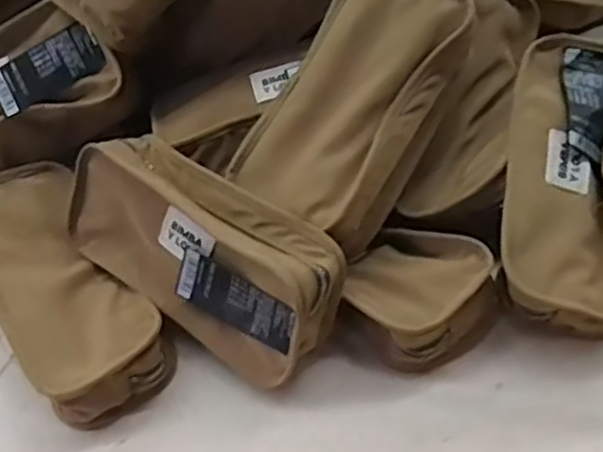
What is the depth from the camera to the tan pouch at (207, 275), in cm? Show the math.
Opposite edges: (82, 150), (326, 336)
True size across the view ≈ 19.6 cm
Apparent size = sqrt((326 - 82)^2 + (336 - 150)^2) = 307 px
Focal length ≈ 720 px
Distance from the camera = focal length * true size / apparent size = 720 * 19.6 / 307 = 46.0 cm
